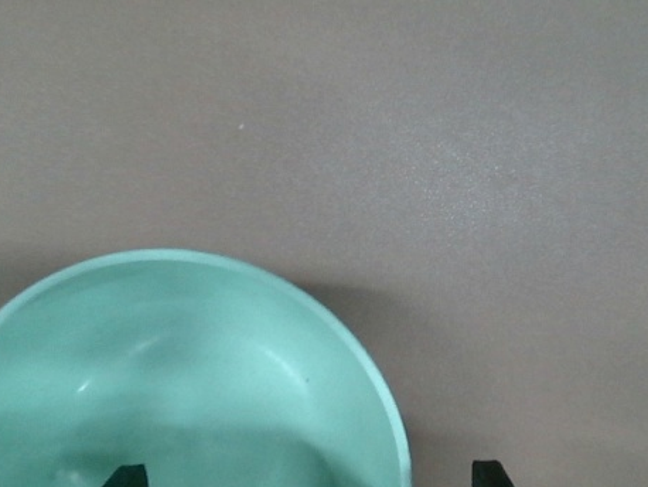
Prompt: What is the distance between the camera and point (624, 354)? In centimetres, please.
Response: Maybe 18.9 centimetres.

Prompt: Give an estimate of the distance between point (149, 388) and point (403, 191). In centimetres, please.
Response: 11.0 centimetres

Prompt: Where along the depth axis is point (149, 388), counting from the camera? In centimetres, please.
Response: 18.6 centimetres.

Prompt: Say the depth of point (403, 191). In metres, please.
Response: 0.190 metres or so.

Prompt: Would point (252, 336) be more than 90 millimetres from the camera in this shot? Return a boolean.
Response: true

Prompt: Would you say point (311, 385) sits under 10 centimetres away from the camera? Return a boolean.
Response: false

